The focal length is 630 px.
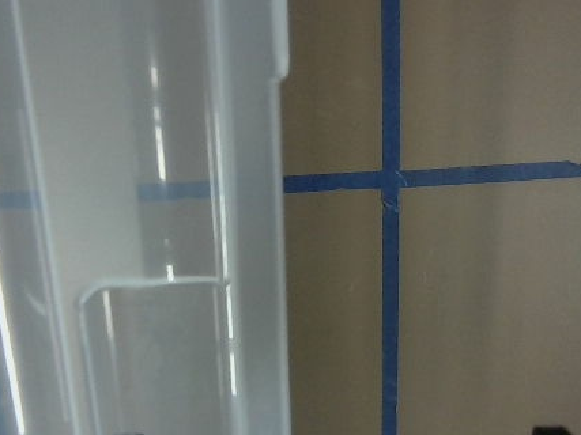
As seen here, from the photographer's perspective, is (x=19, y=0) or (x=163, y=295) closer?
(x=19, y=0)

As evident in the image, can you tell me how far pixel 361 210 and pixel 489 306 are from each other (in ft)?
0.33

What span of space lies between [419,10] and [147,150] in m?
0.16

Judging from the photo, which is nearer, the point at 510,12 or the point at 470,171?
the point at 510,12

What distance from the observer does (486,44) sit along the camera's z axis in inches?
13.31

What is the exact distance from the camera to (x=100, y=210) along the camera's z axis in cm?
35.0

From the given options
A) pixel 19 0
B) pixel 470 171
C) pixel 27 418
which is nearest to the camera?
pixel 19 0

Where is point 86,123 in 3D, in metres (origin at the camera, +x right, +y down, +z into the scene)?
(-0.108, -0.050, 0.336)

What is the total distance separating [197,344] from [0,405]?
0.409 ft

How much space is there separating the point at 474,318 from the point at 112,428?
9.14 inches

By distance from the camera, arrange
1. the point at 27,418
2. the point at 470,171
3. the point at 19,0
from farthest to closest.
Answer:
the point at 27,418
the point at 470,171
the point at 19,0

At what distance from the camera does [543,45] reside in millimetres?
341

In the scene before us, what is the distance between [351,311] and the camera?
379 mm

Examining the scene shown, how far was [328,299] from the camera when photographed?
375 mm

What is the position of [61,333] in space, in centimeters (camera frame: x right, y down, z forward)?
(-13.4, 6.8, 37.0)

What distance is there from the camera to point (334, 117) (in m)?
0.34

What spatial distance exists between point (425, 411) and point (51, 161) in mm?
271

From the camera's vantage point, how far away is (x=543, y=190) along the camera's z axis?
0.36 m

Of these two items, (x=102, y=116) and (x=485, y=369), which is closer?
(x=102, y=116)

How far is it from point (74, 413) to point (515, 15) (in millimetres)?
342

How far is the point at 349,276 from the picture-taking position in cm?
37.2

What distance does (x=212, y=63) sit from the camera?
1.087 ft

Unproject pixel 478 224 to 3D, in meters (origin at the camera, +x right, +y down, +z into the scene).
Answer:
(0.109, 0.004, 0.368)
